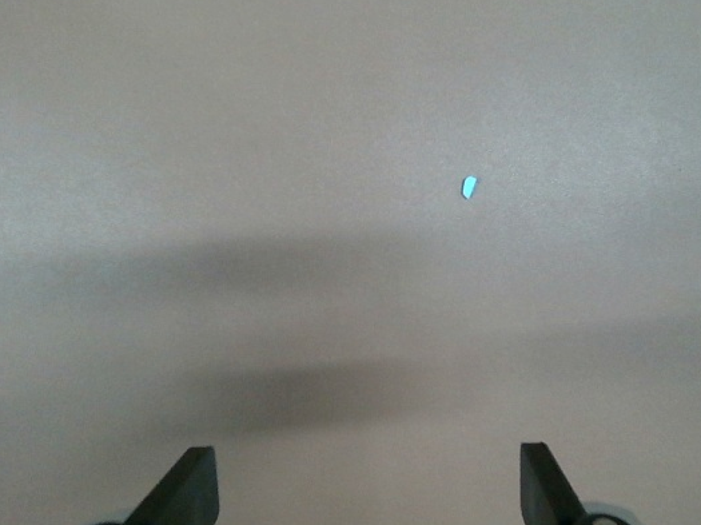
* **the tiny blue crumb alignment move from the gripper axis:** right 0.05 metres, up 0.09 metres
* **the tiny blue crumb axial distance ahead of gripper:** 0.14 metres
